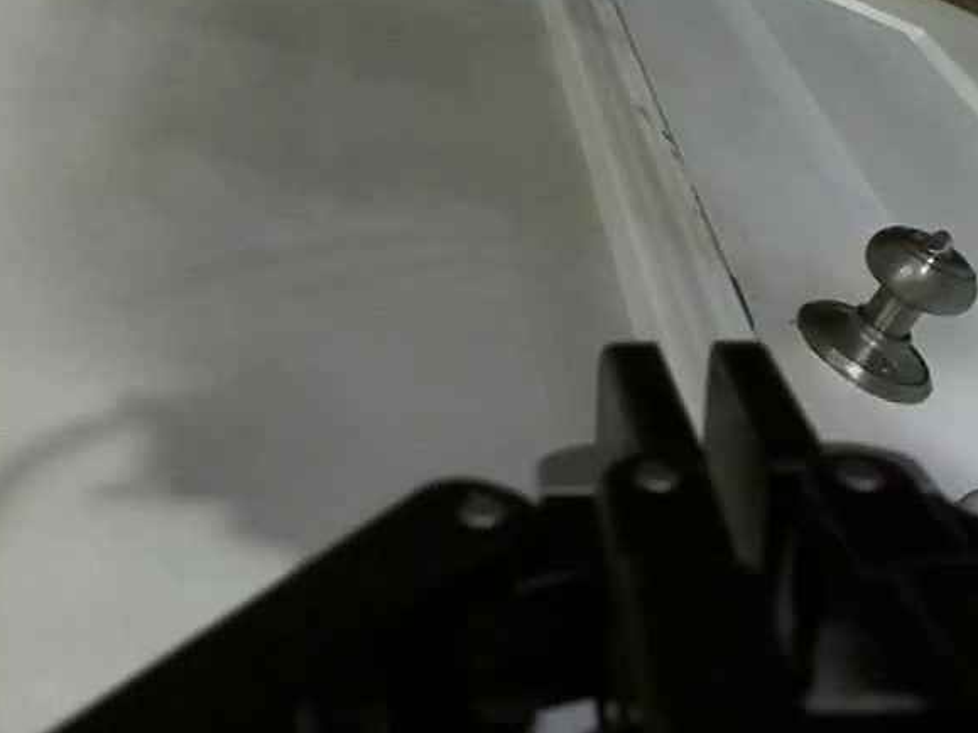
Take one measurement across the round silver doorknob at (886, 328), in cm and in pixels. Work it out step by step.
Real size ≈ 7.4 cm
Opposite edges: (842, 373), (961, 254)
Size in the image = √((961 - 842)² + (373 - 254)²) = 168 px
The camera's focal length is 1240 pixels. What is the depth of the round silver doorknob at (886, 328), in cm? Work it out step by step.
Distance from the camera = focal length · real size / size in the image = 1240 · 7.4 / 168 = 54.6 cm
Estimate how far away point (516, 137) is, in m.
0.603
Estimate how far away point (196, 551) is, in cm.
31.2
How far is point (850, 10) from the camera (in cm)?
122.4
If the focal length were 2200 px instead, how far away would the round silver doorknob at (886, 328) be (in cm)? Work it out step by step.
Distance from the camera = focal length · real size / size in the image = 2200 · 7.4 / 168 = 96.9 cm
